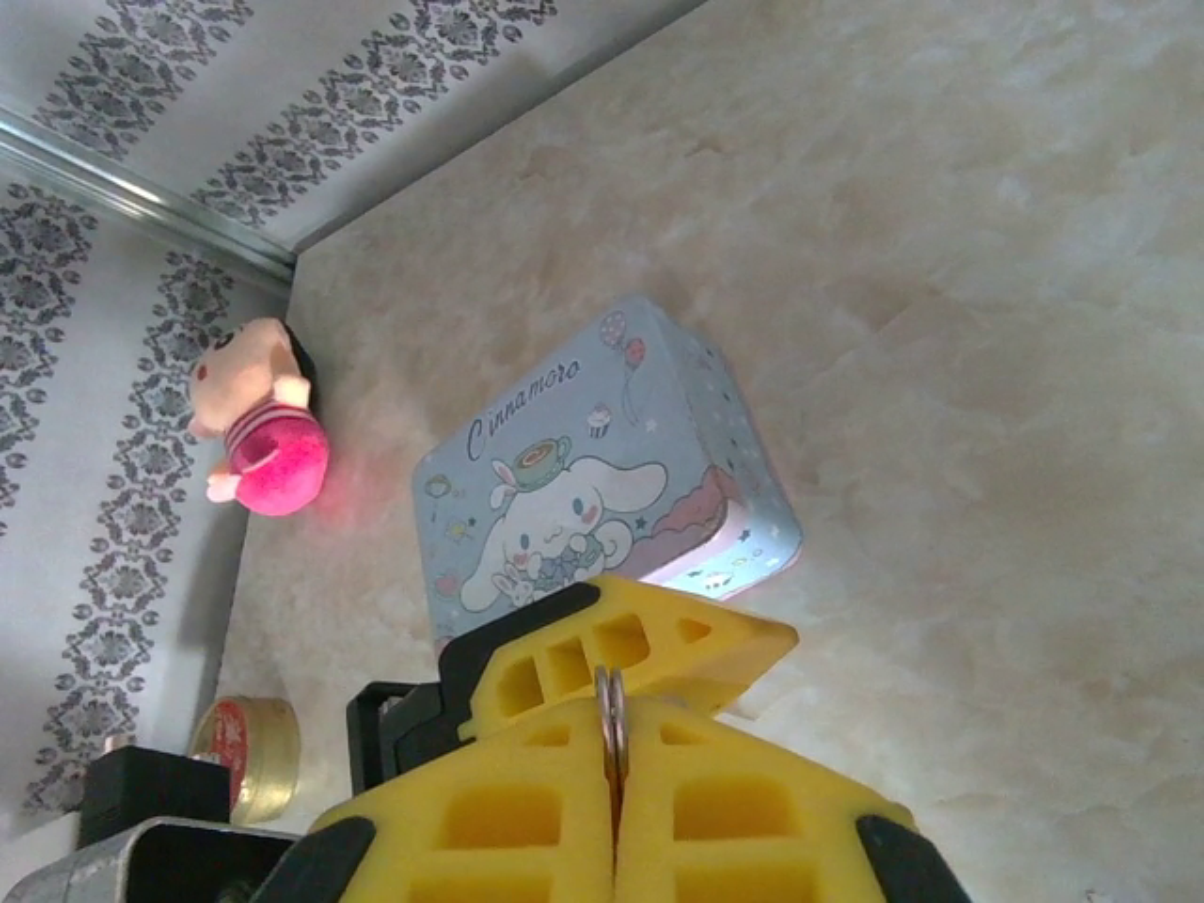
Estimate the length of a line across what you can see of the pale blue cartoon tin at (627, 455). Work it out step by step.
Physical span ~ 18.7 cm
Edge pixels: (414, 492), (756, 434)
Span in pixels = sqrt((756 - 414)**2 + (492 - 434)**2) = 347 px
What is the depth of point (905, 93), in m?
0.361
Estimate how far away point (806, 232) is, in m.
0.378
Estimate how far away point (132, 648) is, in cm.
67.7
